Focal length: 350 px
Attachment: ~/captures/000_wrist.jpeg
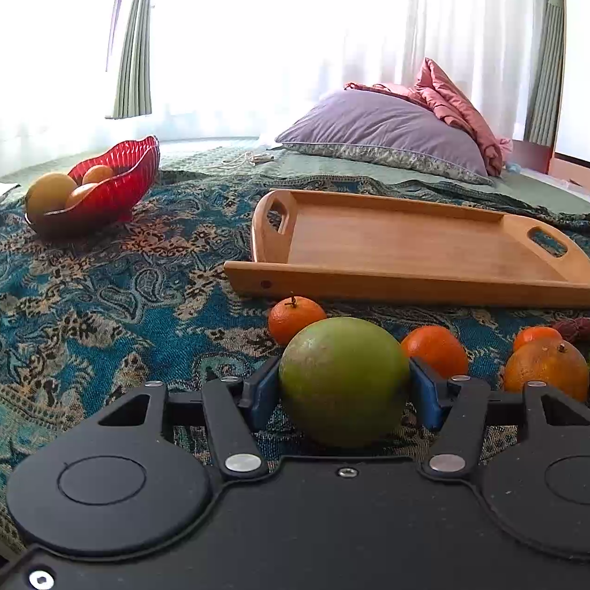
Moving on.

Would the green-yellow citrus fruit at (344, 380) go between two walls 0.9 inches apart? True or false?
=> False
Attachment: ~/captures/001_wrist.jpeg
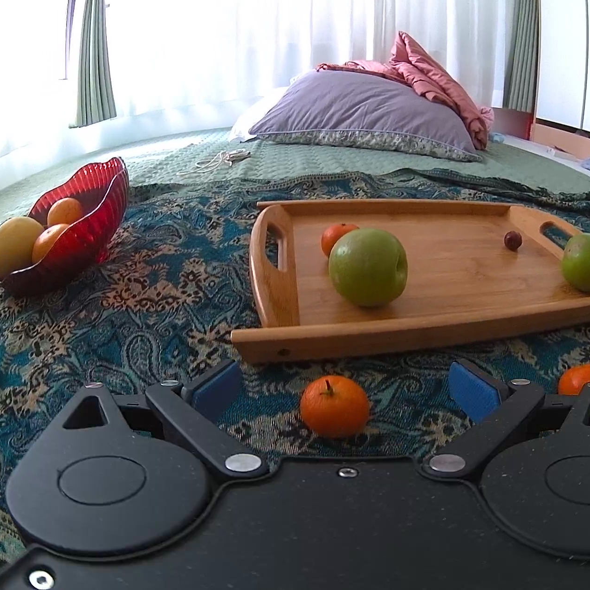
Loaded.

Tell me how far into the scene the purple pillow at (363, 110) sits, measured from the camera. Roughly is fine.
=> 36 inches.
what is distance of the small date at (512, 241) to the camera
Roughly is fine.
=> I'd estimate 14 inches.
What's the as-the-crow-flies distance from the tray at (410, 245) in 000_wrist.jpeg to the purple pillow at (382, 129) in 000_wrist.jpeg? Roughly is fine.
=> Roughly 30 inches in a straight line.
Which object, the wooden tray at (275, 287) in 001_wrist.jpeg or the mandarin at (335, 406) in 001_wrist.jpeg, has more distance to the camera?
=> The wooden tray.
